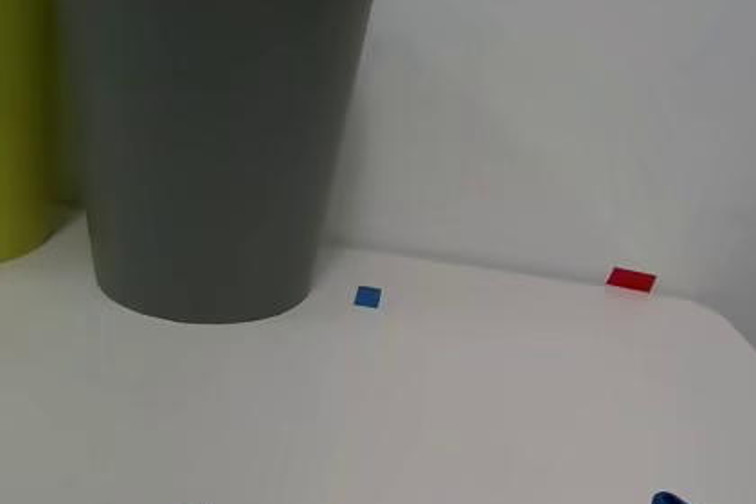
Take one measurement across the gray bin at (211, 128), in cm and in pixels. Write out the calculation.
Real span ≈ 16.0 cm
Edge pixels: (77, 115), (334, 161)
Span in pixels = √((334 - 77)² + (161 - 115)²) = 261 px
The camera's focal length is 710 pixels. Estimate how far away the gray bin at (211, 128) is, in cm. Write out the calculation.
Depth = focal length · real span / span in pixels = 710 · 16.0 / 261 = 43.5 cm
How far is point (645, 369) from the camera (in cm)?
53.1
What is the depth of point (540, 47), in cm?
58.0
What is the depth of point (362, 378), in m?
0.449
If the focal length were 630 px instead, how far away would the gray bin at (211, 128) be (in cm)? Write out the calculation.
Depth = focal length · real span / span in pixels = 630 · 16.0 / 261 = 38.6 cm
